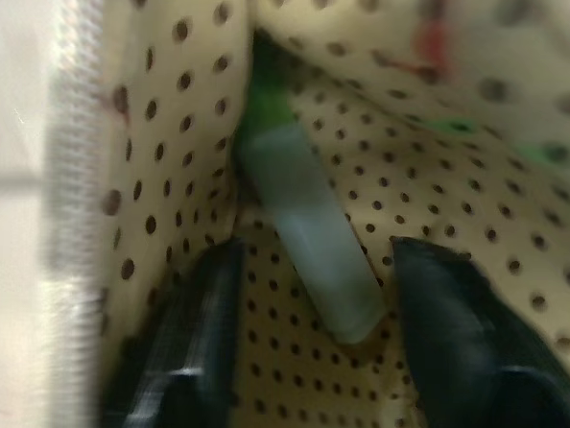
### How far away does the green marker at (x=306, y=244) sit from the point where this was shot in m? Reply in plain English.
That's 0.125 meters.

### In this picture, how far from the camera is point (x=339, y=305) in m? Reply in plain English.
Point (x=339, y=305) sits about 0.127 meters away.

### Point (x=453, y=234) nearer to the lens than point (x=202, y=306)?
no

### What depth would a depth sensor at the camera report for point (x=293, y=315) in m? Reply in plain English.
Maybe 0.140 meters.

